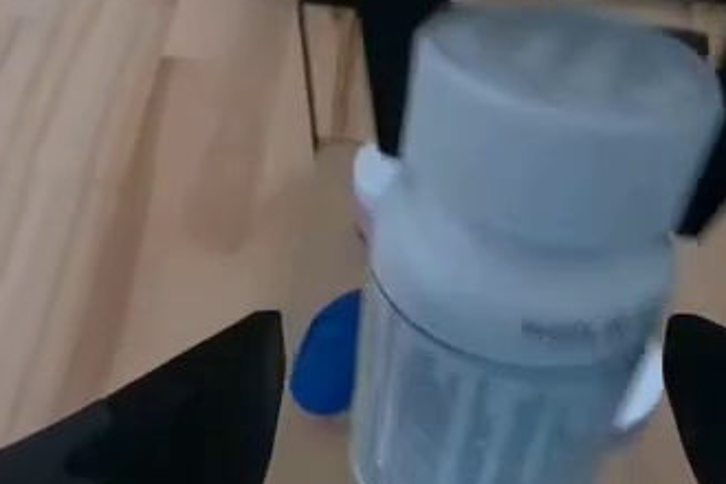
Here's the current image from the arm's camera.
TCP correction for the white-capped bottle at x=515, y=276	3 mm right / 16 mm up
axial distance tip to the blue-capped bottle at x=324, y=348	189 mm
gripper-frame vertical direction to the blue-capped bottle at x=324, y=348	down
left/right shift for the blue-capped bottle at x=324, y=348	54 mm left
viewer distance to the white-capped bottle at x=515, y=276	98 mm
